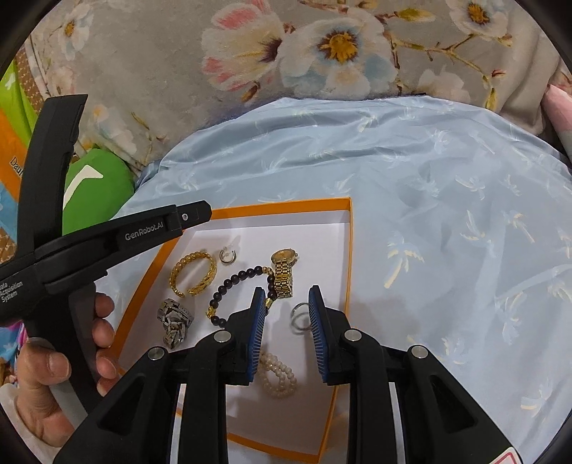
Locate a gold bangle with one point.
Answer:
[193,273]

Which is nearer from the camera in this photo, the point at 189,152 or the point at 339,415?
the point at 339,415

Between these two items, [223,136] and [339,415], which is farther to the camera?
[223,136]

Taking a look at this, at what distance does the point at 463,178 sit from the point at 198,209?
300 mm

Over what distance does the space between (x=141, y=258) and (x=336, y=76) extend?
45.5 centimetres

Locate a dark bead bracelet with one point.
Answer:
[231,282]

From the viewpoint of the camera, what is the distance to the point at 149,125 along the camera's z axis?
0.415 metres

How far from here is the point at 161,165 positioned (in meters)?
0.466

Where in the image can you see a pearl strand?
[279,374]

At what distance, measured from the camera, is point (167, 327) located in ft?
0.535

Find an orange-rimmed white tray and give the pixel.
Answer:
(348, 250)

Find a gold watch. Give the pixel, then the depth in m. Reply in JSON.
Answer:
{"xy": [284, 273], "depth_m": 0.183}

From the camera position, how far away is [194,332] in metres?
0.176

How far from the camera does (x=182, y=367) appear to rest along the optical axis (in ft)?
0.206

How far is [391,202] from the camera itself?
21.7 centimetres

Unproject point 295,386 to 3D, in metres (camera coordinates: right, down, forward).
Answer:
(0.005, 0.098, 0.125)

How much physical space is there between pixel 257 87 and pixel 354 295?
1.341 ft

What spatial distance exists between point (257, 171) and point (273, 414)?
33.1 centimetres

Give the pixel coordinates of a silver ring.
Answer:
[300,317]

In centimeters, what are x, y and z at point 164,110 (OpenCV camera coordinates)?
(-28.1, -29.8, 38.5)

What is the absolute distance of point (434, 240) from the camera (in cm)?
16.7

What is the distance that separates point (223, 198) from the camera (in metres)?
0.325
